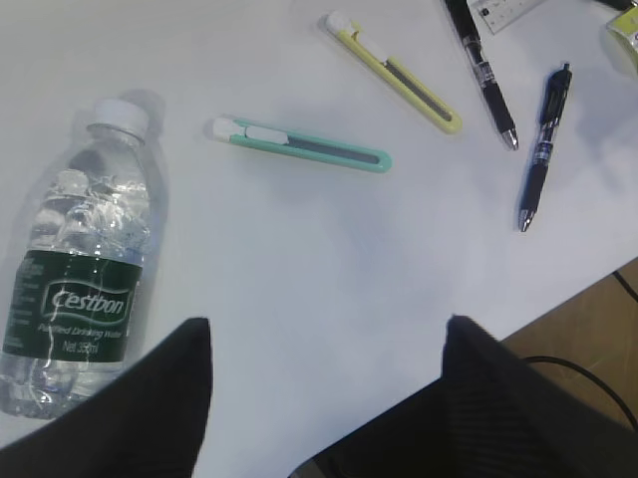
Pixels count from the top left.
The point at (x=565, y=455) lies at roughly 7 cm from the camera.
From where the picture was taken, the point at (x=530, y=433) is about 8 cm away.
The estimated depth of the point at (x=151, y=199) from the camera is 31 cm.
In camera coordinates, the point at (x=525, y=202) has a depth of 37 cm.
